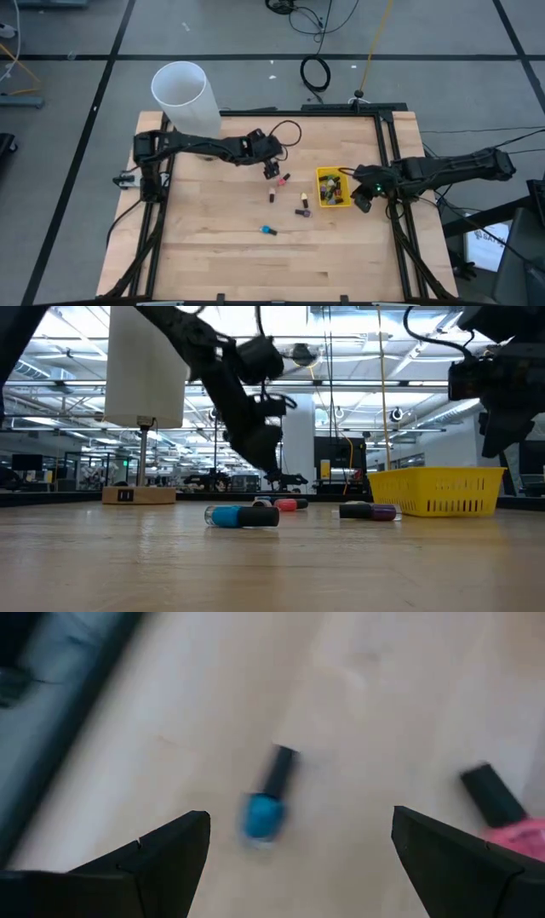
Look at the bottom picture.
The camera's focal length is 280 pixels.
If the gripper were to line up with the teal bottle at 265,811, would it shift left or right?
Left

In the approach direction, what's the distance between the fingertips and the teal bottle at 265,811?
Approximately 50 millimeters

